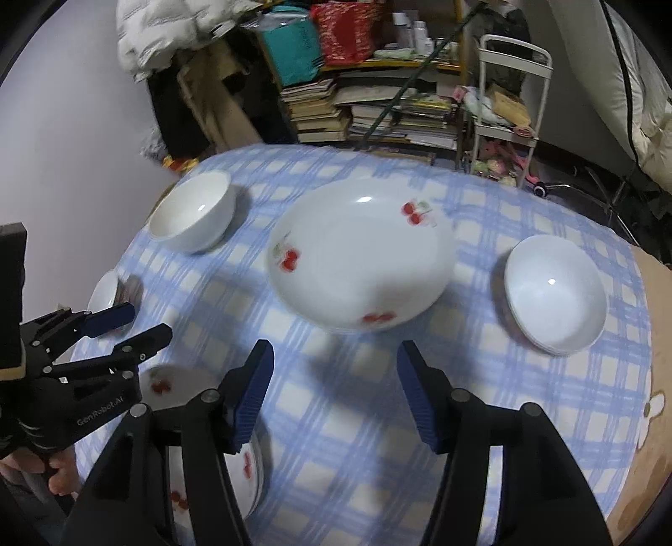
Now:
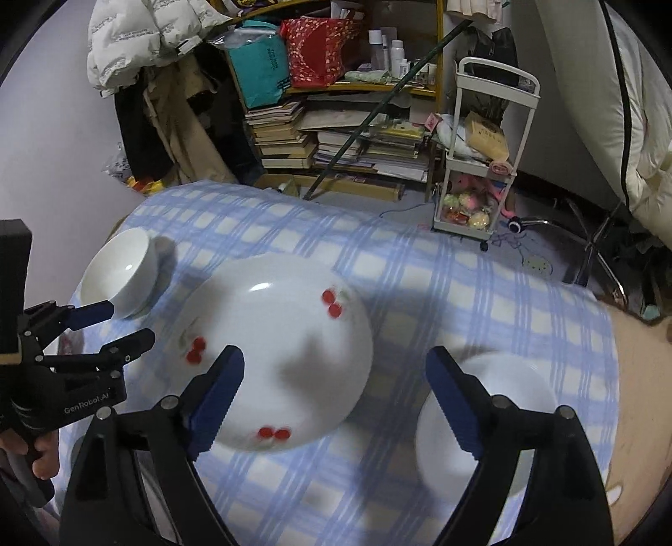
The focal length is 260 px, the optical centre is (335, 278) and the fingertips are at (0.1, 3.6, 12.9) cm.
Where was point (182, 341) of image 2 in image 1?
[276, 251]
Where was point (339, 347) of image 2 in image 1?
[423, 246]
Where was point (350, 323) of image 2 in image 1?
[431, 226]
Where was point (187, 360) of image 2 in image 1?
[282, 267]
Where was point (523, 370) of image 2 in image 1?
[569, 256]
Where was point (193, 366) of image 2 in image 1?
[287, 273]
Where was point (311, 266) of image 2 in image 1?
[391, 184]
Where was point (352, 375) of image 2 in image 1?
[439, 264]
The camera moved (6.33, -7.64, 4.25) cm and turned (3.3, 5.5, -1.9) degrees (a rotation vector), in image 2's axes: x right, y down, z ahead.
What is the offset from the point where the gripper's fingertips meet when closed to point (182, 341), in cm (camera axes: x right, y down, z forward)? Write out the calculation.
Same point in image 1: (276, 251)
Lens distortion: too large to triangulate
Depth ≈ 21.6 cm
Right of the camera ≈ -14.9 cm
Down from the camera ≈ 6.1 cm
From the fingertips = (right, down, depth) − fingertips = (-14.9, 6.1, 21.6) − (0.1, 3.6, 12.9) = (-15.0, 2.5, 8.7) cm
Between the fingers? no
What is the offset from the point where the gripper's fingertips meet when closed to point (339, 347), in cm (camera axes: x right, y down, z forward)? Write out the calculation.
Same point in image 1: (423, 246)
Lens distortion: small
With the camera's turn undone = (423, 246) rotated by (-3.3, -5.5, 1.9) degrees = (396, 264)
Disparity in y = 264 − 347 = -83 px
Pixels from centre = 264 − 278 = -14 px
Depth = (focal length × move down − pixels from centre × move ahead) / disparity = (260 × (-7.64) − (-14) × 4.25) / (-83) = (-1986.4 − (-59.5)) / (-83) = -1926.9 / (-83) = 23.2 cm
Right of the camera = (x − centre x) × depth / focal length = (339 − 335) × 23.2 / 260 = 0.4 cm
Down from the camera = (y − centre y) × depth / focal length = (347 − 278) × 23.2 / 260 = 6.2 cm
From the fingertips = (right, down, depth) − fingertips = (0.4, 6.2, 23.2) − (0.1, 3.6, 12.9) = (0.3, 2.6, 10.3) cm
Between the fingers? no
